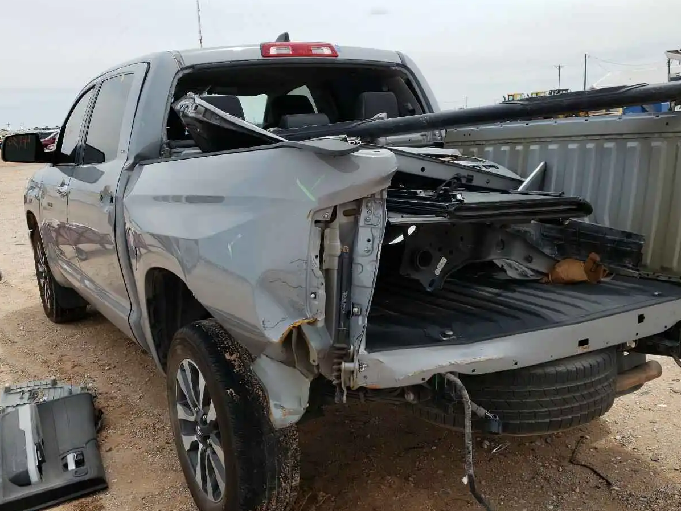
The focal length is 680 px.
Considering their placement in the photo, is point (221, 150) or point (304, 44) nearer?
point (221, 150)

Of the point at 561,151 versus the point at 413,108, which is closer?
the point at 561,151

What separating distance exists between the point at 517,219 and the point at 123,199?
1886 millimetres

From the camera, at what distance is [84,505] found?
3.19 m

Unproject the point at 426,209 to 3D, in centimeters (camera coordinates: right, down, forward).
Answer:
(35, -19, 280)

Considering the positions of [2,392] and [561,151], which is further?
[2,392]

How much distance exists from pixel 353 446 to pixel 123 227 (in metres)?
1.61

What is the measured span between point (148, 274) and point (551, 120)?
90.5 inches

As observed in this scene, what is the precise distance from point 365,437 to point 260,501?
1.15 meters

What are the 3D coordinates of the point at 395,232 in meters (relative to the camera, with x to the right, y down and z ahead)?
(0.27, -0.11, 3.35)

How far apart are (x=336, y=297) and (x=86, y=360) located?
3.49 metres

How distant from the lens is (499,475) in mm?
3202

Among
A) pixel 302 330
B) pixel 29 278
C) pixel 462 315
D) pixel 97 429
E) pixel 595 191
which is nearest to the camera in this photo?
pixel 302 330

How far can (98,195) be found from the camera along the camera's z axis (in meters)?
3.75

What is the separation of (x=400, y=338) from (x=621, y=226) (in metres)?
1.43

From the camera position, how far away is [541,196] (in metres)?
3.10

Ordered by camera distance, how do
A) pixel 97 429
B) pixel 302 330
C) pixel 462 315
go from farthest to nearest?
pixel 97 429, pixel 462 315, pixel 302 330

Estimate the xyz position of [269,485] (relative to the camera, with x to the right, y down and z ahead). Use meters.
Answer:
(-0.27, 0.86, 2.58)

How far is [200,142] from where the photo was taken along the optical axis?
3006mm

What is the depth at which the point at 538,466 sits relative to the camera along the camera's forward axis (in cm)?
327

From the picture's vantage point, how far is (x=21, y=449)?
10.9ft

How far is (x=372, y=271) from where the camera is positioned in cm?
227

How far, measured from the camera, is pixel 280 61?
3907 millimetres
